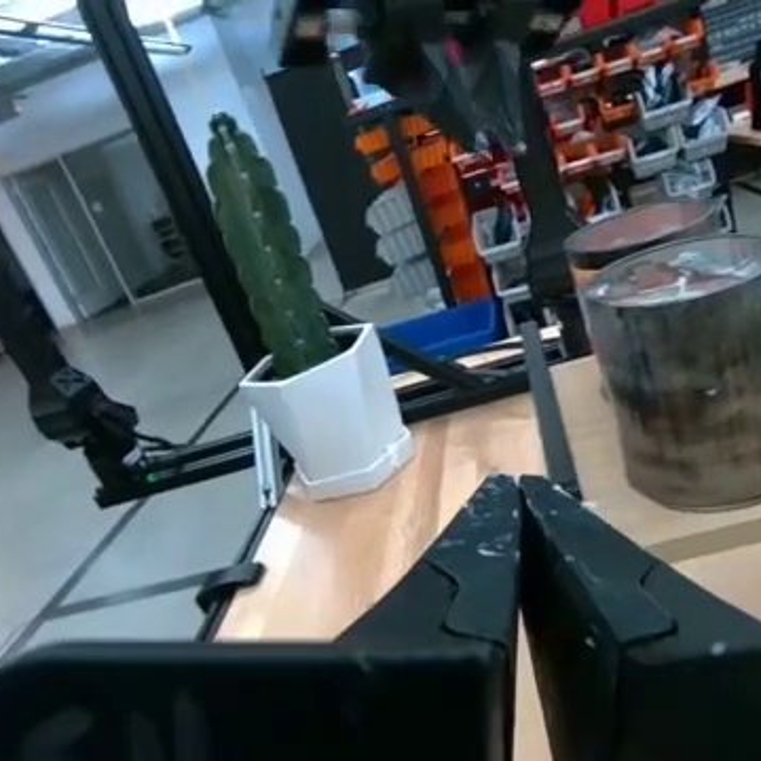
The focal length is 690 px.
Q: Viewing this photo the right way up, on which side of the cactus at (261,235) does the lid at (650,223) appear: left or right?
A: Right
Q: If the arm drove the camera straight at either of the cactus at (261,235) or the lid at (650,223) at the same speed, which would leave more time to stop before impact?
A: The cactus
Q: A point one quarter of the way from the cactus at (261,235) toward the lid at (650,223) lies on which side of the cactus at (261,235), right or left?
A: Right
